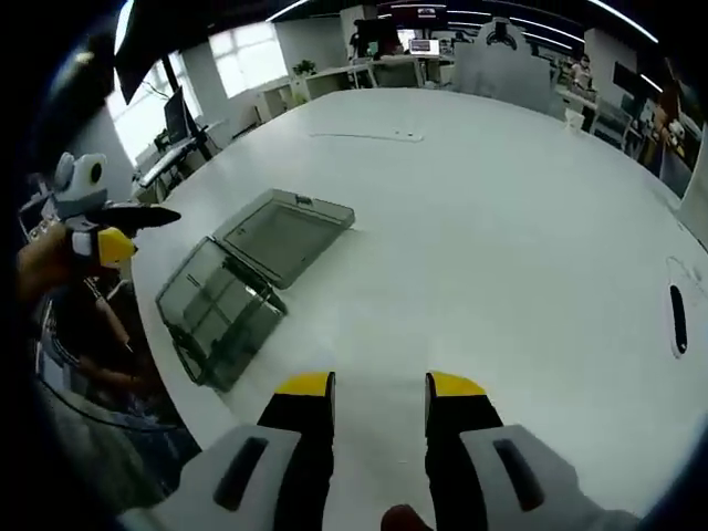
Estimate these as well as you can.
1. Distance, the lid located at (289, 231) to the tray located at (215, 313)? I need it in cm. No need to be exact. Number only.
14
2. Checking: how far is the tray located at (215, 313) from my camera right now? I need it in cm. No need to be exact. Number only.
23
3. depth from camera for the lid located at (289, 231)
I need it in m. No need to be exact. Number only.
0.27
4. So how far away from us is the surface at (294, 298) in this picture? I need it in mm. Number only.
232
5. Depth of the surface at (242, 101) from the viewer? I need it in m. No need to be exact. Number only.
3.16
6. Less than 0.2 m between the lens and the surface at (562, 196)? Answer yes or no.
no
